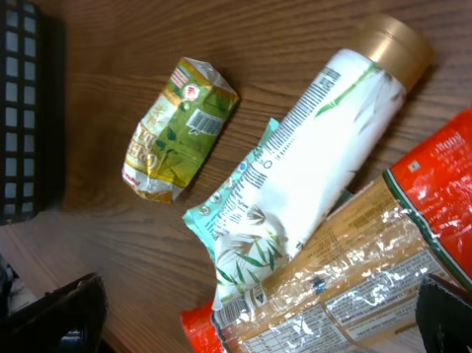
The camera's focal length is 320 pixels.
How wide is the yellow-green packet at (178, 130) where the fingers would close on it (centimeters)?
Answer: 6.5cm wide.
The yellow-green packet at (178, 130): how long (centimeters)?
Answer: That's around 13.4cm.
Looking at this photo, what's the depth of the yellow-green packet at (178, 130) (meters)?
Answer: It's roughly 0.285m from the lens.
